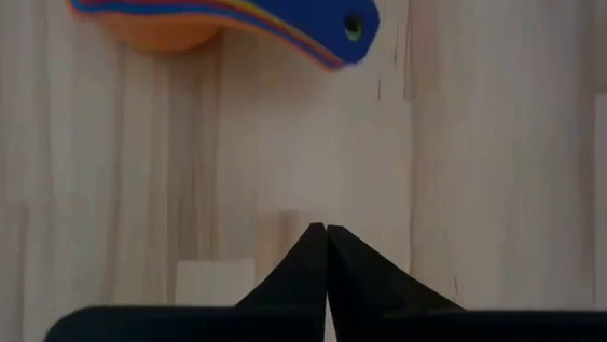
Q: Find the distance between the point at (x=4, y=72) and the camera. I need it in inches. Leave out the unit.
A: 6.6
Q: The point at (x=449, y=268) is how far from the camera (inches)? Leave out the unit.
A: 8.5
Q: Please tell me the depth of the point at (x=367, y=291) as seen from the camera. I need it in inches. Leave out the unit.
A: 2.5
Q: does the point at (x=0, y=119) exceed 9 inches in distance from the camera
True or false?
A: False.
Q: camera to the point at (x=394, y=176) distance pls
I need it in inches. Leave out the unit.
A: 8.3
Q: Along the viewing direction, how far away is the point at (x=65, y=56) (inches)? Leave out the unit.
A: 6.9
